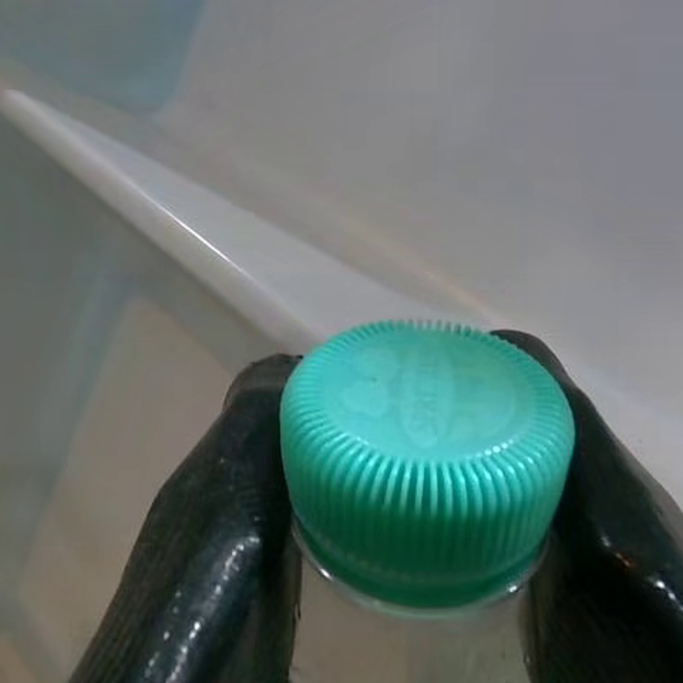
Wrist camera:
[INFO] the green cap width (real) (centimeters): 3.1
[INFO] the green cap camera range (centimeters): 6.1
